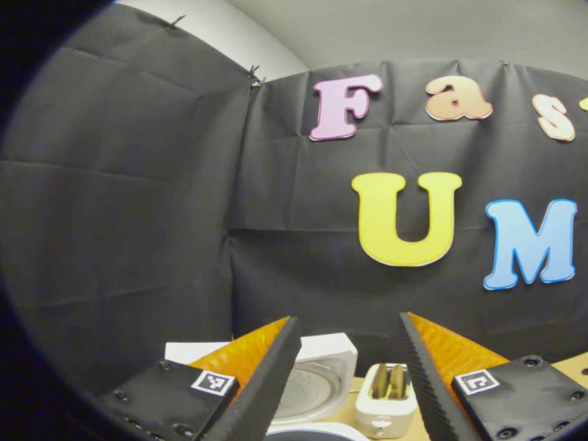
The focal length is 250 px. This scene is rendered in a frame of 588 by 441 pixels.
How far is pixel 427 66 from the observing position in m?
0.715

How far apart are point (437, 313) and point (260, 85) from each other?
4.626 feet

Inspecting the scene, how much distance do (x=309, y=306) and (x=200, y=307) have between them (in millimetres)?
412

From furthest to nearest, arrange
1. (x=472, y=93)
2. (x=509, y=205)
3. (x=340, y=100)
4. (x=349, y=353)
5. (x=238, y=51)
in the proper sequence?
(x=238, y=51) → (x=340, y=100) → (x=472, y=93) → (x=509, y=205) → (x=349, y=353)

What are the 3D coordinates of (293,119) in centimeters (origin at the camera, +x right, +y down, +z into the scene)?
(-2.1, -48.8, 95.8)

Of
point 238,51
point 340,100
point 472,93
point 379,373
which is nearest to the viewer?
point 379,373

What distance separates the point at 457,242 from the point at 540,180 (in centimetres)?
40.6

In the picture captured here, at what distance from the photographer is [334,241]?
0.794 metres

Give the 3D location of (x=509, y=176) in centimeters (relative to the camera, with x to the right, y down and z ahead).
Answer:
(68.0, -16.2, 52.9)

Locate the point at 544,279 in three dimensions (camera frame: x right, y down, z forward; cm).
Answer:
(78.0, 23.4, 43.0)

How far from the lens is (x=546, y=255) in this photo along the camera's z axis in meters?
0.438

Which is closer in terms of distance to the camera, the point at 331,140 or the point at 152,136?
the point at 152,136

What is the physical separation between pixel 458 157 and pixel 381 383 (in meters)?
0.795

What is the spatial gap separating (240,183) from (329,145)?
16.04 inches

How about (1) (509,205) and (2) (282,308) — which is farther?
(2) (282,308)

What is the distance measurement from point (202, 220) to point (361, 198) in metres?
0.587

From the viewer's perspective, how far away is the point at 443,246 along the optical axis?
0.630 meters

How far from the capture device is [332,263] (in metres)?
0.790

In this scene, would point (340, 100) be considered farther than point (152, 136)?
Yes

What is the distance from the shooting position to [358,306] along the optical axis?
738 mm

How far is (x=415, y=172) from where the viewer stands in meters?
0.704

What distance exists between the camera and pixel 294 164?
912mm

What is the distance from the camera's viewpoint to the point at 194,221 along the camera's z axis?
2.758 feet
